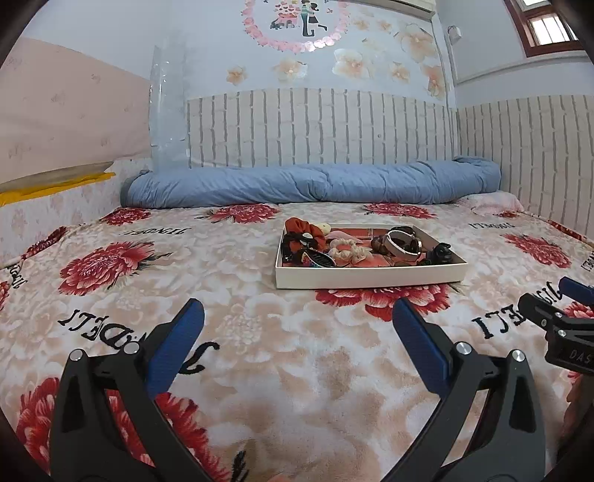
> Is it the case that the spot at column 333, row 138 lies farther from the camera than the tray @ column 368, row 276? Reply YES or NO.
YES
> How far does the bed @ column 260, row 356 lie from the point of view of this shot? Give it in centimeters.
21.0 cm
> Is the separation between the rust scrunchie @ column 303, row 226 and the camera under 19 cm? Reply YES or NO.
NO
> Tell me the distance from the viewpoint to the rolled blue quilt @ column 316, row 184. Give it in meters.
0.927 m
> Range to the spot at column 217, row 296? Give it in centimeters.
30.7 cm
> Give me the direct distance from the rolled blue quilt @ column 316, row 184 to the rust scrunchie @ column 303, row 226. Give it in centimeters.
51.1 cm
